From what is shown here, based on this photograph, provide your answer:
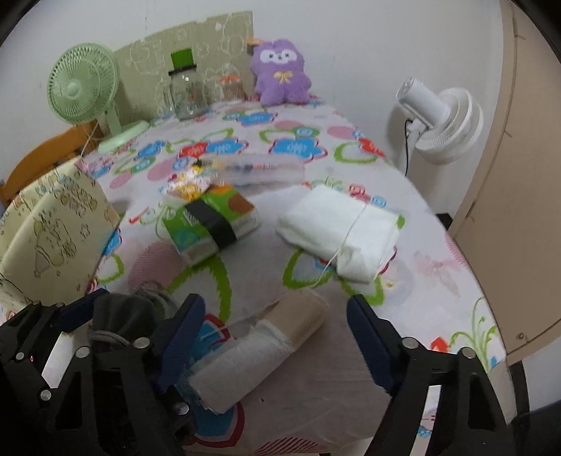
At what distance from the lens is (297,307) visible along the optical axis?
129mm

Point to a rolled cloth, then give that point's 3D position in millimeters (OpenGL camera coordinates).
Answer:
(255, 353), at (-13, -68, -108)

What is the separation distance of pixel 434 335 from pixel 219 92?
27.99 inches

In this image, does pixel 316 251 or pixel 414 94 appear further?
pixel 414 94

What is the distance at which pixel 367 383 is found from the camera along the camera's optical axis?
0.10 meters

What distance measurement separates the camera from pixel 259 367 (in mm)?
104

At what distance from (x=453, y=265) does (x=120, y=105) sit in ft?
2.84

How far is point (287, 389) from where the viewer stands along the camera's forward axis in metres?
0.10

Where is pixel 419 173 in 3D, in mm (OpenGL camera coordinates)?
(630, 255, -853)

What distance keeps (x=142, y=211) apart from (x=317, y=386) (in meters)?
0.25

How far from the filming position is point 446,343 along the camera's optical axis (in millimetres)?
109

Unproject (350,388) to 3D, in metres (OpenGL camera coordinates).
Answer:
(0.042, -0.094, -0.102)

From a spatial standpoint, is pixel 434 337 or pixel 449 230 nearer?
pixel 434 337

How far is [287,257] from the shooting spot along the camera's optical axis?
0.17 m

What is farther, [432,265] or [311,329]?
[432,265]

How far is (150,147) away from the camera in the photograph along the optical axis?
38.1 cm

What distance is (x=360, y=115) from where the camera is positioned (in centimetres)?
65.7

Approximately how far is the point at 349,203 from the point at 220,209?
0.11 m
